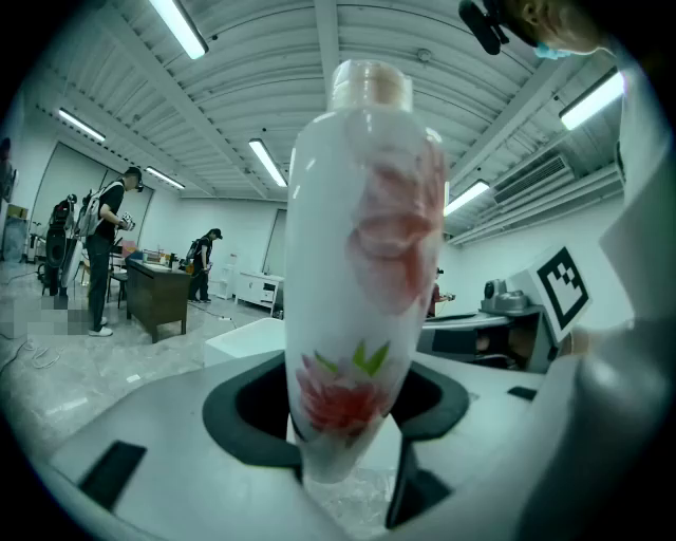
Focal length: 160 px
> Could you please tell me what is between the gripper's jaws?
A white vase-like object with a floral pattern.
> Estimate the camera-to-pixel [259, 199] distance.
around 3.93 m
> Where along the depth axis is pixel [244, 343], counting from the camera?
around 0.99 m
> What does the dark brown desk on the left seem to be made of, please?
It seems to be made of wood.
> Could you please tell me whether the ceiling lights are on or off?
They are on.
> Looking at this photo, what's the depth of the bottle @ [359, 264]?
around 0.04 m
